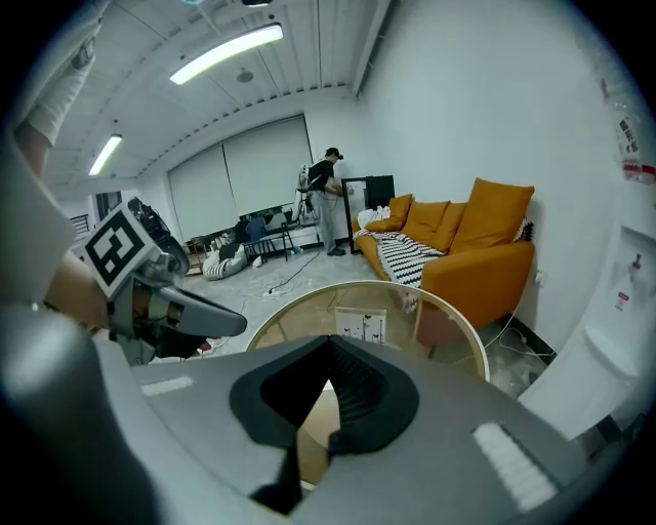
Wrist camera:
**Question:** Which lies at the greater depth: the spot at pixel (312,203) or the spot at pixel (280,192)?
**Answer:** spot at pixel (280,192)

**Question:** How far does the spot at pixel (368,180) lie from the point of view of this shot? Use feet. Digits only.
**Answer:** 5.9

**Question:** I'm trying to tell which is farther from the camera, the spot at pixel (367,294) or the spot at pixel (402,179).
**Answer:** spot at pixel (402,179)

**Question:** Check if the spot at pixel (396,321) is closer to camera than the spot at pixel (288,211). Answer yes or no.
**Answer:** Yes.

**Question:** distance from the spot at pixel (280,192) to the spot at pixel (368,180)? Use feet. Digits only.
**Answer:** 5.2

